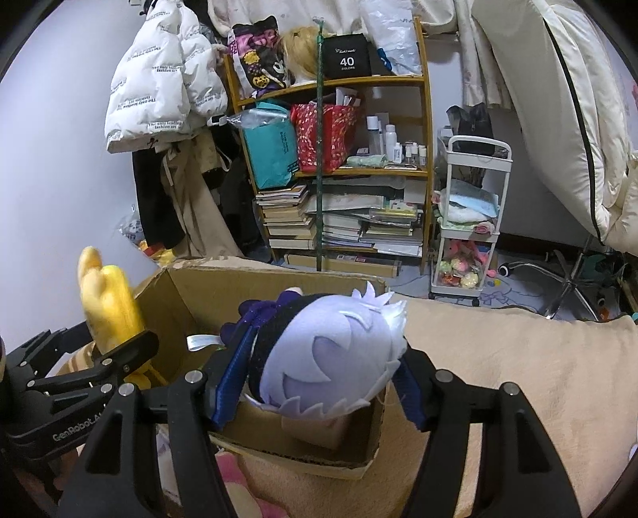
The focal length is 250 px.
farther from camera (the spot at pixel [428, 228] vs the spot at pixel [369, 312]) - the spot at pixel [428, 228]
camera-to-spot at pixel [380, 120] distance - 77.3 centimetres
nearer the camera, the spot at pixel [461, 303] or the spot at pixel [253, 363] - the spot at pixel [253, 363]
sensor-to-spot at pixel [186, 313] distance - 28.0 centimetres
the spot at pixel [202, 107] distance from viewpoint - 66.2 centimetres
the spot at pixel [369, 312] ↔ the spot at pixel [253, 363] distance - 4.8 centimetres
